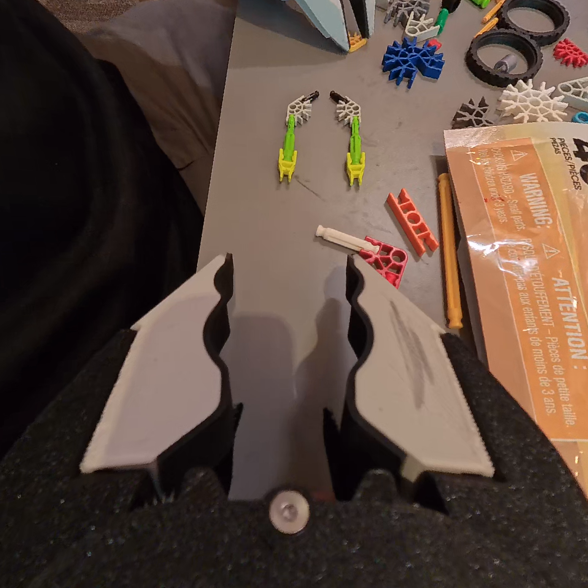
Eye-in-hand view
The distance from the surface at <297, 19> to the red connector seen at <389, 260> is 192 mm.
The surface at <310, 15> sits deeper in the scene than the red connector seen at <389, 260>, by 40 mm.
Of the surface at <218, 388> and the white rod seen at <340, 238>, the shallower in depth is the surface at <218, 388>.
